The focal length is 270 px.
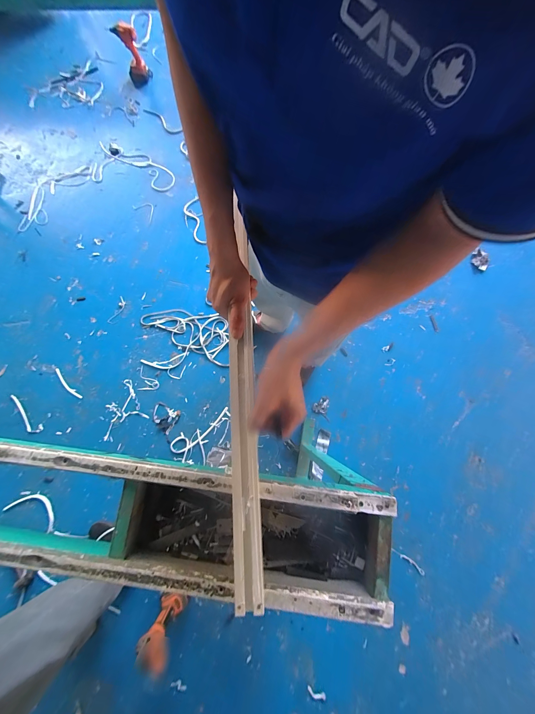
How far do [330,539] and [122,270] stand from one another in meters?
1.524

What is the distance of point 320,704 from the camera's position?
1.043m

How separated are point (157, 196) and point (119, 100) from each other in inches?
30.85

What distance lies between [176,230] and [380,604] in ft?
5.484

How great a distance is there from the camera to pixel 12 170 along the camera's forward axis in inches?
61.21

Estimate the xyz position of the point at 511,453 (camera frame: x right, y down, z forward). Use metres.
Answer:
(1.096, 0.432, 1.201)

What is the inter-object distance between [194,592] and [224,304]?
1.409ft

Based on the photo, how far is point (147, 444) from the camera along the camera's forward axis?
125.6 cm

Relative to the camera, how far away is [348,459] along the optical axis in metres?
1.195

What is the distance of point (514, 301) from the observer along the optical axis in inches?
54.99

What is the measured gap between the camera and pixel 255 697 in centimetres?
105.4

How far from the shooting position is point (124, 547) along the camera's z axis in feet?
1.360

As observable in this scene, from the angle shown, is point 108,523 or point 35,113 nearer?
point 108,523

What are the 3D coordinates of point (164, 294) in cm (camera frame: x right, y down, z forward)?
(-54.8, -33.1, 142.0)

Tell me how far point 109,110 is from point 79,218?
0.807 m

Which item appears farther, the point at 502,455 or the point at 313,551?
the point at 502,455

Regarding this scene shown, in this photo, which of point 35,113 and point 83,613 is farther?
point 35,113

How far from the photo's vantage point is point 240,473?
1.271ft

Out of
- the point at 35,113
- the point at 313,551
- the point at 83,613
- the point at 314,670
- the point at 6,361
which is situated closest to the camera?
the point at 313,551

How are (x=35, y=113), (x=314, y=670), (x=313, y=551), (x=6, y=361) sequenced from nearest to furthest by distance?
(x=313, y=551) → (x=314, y=670) → (x=6, y=361) → (x=35, y=113)

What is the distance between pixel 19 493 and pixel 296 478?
49.52 inches

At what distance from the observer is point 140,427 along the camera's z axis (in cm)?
126.7

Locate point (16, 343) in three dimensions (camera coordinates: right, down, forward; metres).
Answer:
(-1.278, -0.068, 1.365)
